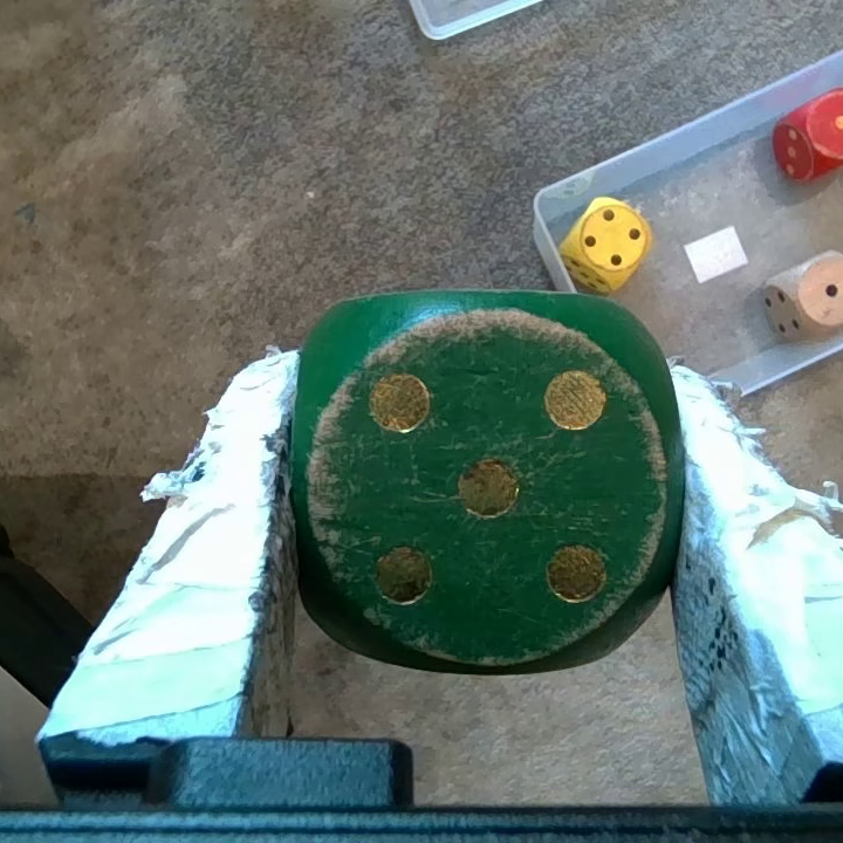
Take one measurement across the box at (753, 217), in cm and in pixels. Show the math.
Actual span ~ 19.3 cm
Opposite edges: (706, 115), (819, 358)
Span in the image = sqrt((819 - 706)**2 + (358 - 115)**2) = 268 px
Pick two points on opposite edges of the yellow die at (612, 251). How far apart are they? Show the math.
Actual span ~ 5.1 cm
Opposite edges: (576, 224), (635, 268)
Span in the image = sqrt((635 - 576)**2 + (268 - 224)**2) = 74 px
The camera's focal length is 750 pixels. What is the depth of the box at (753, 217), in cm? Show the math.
Depth = focal length * actual span / span in the image = 750 * 19.3 / 268 = 54.0 cm
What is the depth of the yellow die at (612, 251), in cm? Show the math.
Depth = focal length * actual span / span in the image = 750 * 5.1 / 74 = 51.7 cm
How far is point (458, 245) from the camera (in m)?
0.569
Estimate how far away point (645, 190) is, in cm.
56.7
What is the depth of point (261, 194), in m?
0.569
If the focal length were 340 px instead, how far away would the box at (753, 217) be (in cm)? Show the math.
Depth = focal length * actual span / span in the image = 340 * 19.3 / 268 = 24.5 cm
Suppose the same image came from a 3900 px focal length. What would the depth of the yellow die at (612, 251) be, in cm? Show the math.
Depth = focal length * actual span / span in the image = 3900 * 5.1 / 74 = 268.8 cm
